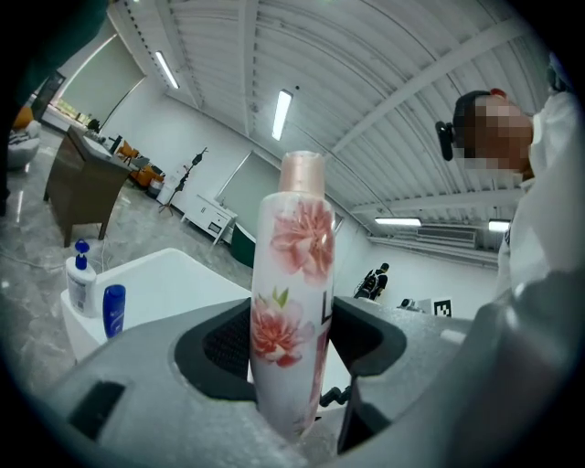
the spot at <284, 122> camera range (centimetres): 196
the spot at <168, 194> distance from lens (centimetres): 277
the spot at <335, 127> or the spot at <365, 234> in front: spot at <335, 127>
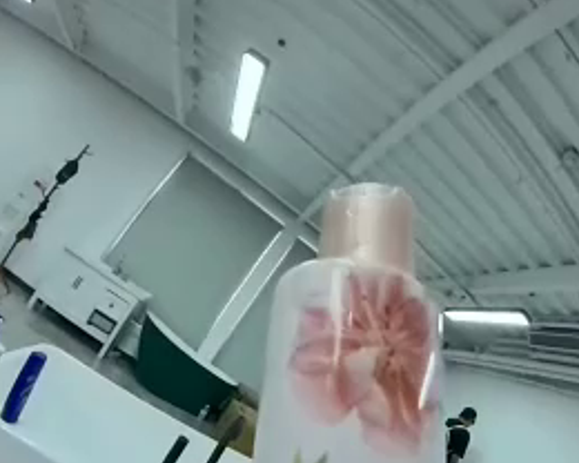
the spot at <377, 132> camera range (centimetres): 278
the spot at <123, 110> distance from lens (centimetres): 452
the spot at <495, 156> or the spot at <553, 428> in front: spot at <495, 156>
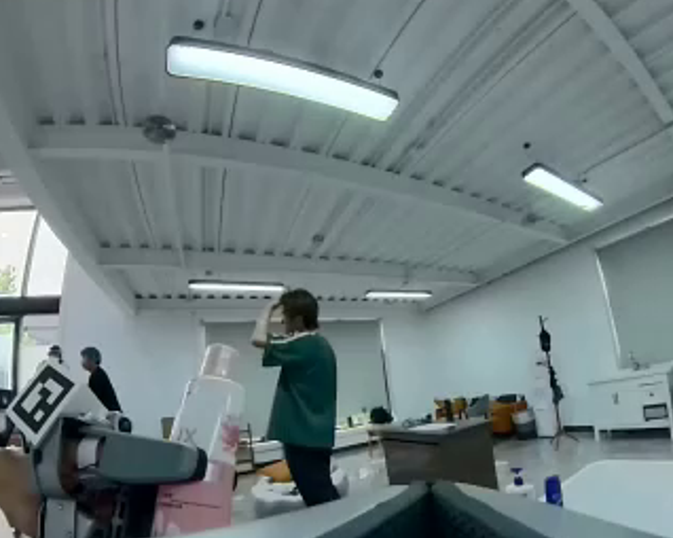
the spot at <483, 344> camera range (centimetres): 518
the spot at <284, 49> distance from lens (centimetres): 176
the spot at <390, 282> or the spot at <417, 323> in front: spot at <390, 282>
